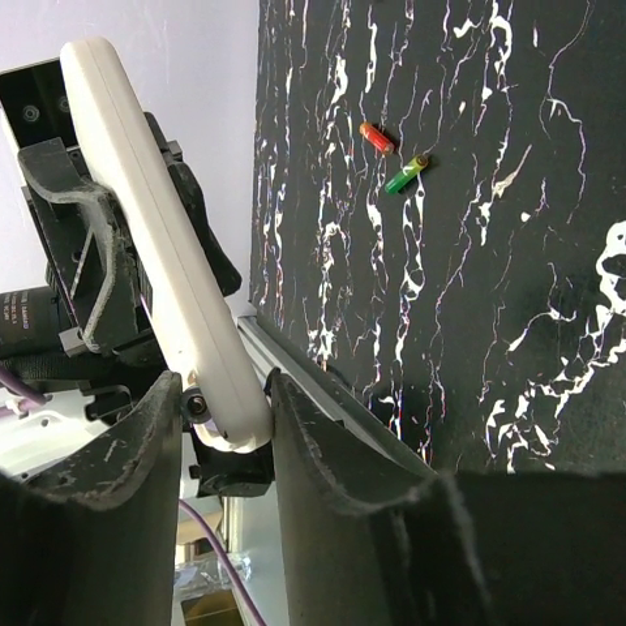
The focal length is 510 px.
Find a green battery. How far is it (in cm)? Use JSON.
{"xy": [412, 168], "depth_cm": 37.0}
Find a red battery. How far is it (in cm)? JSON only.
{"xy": [378, 140], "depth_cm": 40.8}
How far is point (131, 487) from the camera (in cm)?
6.9
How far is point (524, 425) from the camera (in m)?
0.300
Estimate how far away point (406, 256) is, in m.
0.400
